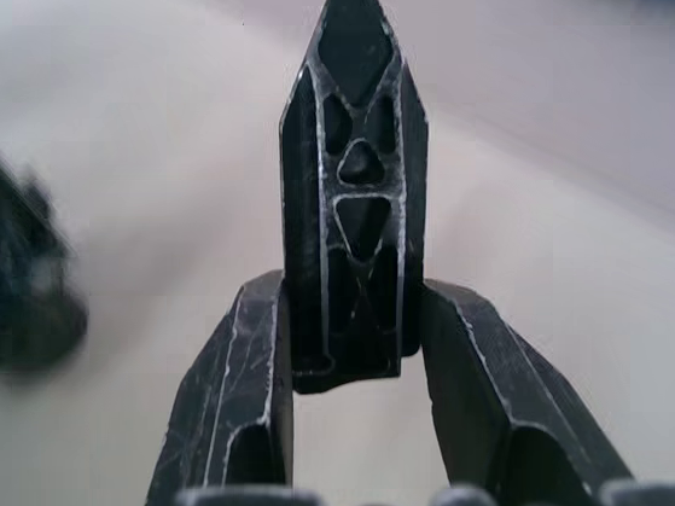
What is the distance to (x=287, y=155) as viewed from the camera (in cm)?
8.3

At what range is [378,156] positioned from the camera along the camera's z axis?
3.25 inches

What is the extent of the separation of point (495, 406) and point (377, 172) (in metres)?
0.042

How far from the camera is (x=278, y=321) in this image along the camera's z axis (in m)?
0.073

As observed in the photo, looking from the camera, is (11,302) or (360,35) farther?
(11,302)

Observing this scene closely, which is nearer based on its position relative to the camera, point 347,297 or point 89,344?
point 347,297

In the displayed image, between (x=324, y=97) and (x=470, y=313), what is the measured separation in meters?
0.043

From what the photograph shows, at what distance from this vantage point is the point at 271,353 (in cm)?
6.6

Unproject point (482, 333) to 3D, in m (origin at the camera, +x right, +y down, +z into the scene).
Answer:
(0.021, 0.012, 0.071)

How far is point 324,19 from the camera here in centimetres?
8.1

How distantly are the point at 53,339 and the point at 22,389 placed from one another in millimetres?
34

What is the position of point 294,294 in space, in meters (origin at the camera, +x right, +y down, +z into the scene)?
(-0.008, 0.007, 0.086)

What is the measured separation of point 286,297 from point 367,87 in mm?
39

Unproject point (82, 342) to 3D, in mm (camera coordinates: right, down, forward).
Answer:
(-113, 40, 208)

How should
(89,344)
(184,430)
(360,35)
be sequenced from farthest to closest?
(89,344), (360,35), (184,430)

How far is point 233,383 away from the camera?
6.2 centimetres

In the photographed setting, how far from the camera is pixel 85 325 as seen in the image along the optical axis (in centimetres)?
21.1

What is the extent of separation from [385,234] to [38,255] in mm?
129

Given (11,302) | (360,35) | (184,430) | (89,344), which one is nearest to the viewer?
(184,430)

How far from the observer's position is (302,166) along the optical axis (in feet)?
0.270

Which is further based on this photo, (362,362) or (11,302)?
(11,302)

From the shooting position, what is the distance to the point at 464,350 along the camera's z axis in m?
0.070
